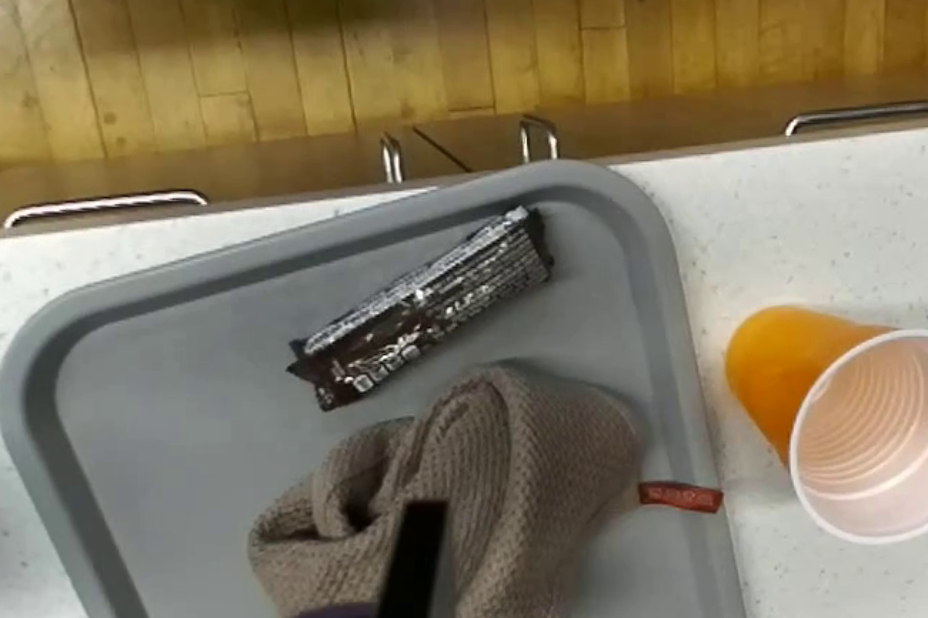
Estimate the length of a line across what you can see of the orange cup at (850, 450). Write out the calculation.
Real span ~ 9.0 cm
Opposite edges: (835, 534), (874, 325)
Span in pixels = sqrt((874 - 835)**2 + (534 - 325)**2) = 213 px
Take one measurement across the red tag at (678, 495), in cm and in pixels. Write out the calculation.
Real span ~ 4.2 cm
Opposite edges: (638, 490), (721, 502)
Span in pixels = sqrt((721 - 638)**2 + (502 - 490)**2) = 84 px
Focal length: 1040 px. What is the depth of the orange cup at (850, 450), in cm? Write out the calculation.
Depth = focal length * real span / span in pixels = 1040 * 9.0 / 213 = 43.9 cm
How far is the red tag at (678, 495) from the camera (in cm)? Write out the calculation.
Depth = focal length * real span / span in pixels = 1040 * 4.2 / 84 = 52.0 cm
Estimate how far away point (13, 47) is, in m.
1.18
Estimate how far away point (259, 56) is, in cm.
122.5
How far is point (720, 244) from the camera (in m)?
0.50
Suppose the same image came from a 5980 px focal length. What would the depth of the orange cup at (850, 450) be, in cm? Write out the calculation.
Depth = focal length * real span / span in pixels = 5980 * 9.0 / 213 = 252.7 cm
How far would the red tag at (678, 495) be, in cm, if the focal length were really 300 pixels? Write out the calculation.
Depth = focal length * real span / span in pixels = 300 * 4.2 / 84 = 15.0 cm
